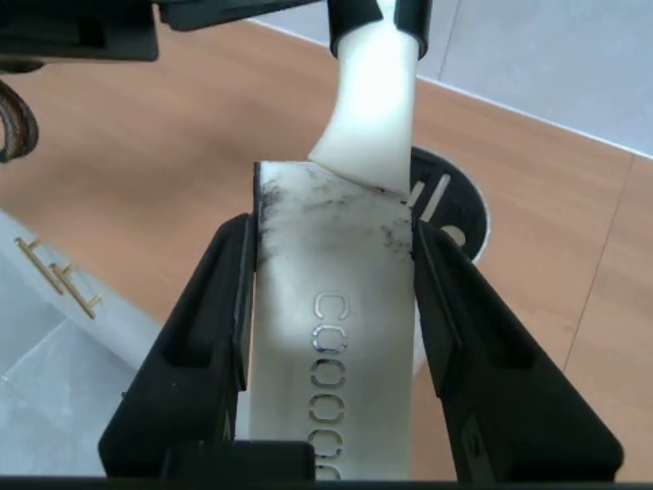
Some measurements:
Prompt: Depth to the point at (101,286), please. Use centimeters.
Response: 52.5 cm

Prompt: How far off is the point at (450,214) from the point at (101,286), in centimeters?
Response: 42.1 cm

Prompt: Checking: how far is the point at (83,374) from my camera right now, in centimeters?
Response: 126.7 cm

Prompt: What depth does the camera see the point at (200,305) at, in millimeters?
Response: 100 mm

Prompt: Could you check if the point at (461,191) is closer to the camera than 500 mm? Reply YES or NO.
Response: YES

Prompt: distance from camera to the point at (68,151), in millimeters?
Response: 666 mm

